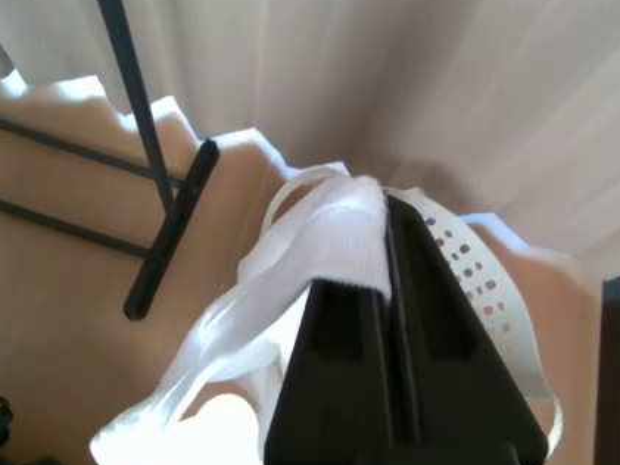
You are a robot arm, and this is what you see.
- depth to the spot at pixel <161, 228> (m): 0.965
- distance between the spot at pixel <497, 114> and the spot at pixel <583, 139> (m): 0.144
- the spot at pixel <36, 270> z distance from camera (m): 0.931
- the spot at pixel <613, 436> depth (from camera) (m): 0.909
- the spot at pixel <613, 436> / the spot at pixel <457, 99> distance (m): 0.741
- the spot at pixel <583, 139> depth from viewpoint (m): 0.737
- camera range to the spot at pixel <497, 114> (m): 0.757
